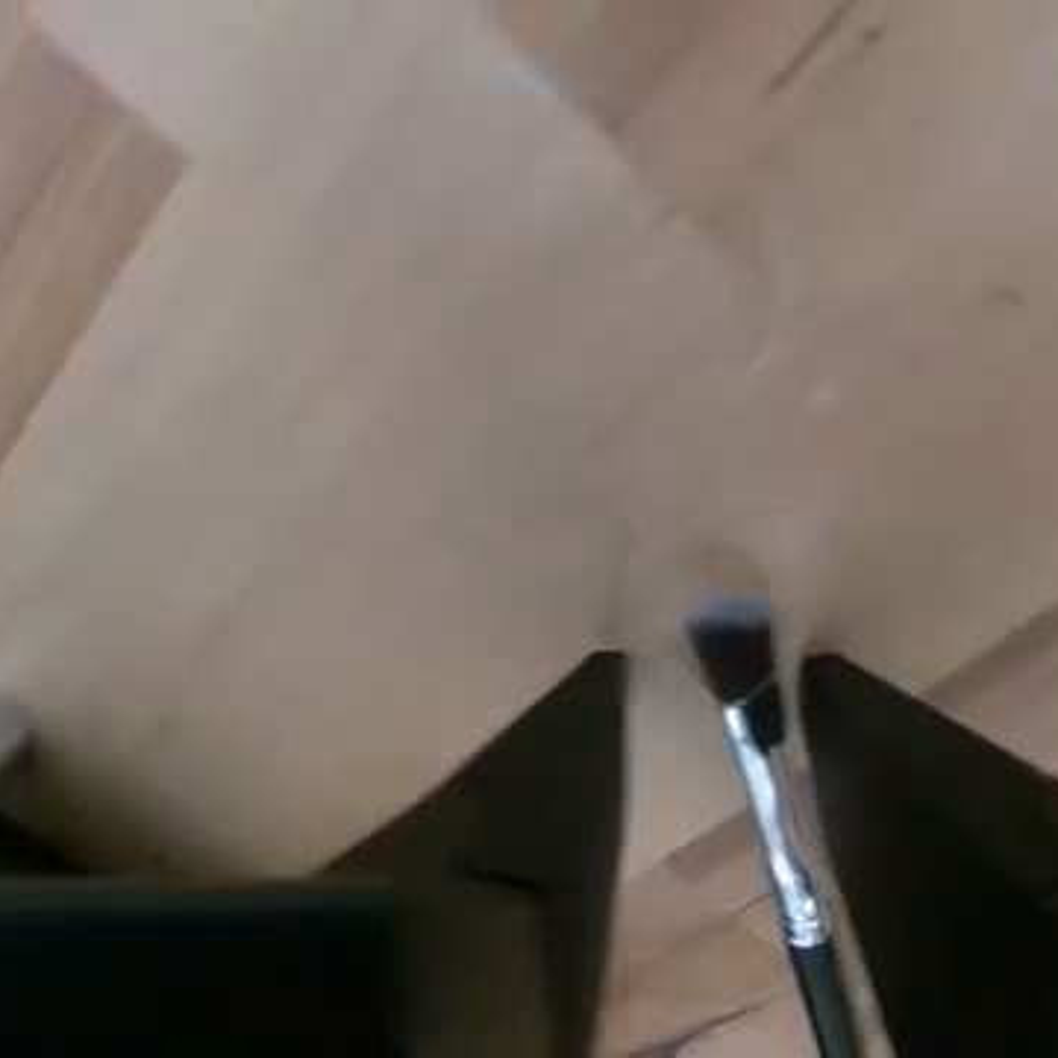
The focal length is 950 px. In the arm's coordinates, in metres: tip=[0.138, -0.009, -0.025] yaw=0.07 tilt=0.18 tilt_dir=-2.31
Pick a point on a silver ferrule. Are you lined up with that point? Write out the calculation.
Silver ferrule: at (753, 771)
Spot straight below the gripper: (724, 702)
Gap right in the image ≈ 0.004 m
Gap up in the image ≈ -0.007 m
Image right, in the arm's axes = (cos(yaw), sin(yaw)) = (cos(0.07), sin(0.07)) = (0.998, 0.070)
Image up, in the arm's axes = (-sin(yaw), cos(yaw)) = (-0.070, 0.998)
Move = gap right × image right + gap up × image up = 0.004 × (0.998, 0.070) + (-0.007) × (-0.070, 0.998) = (0.004, -0.007) m
Goal = tip + move = (0.138, -0.009) + (0.004, -0.007) = (0.142, -0.016) m
Length of the move = √(0.004² + (-0.007)²) = 0.008 m
Lined up (within 0.02 m)? 0.008 < 0.02, so yes
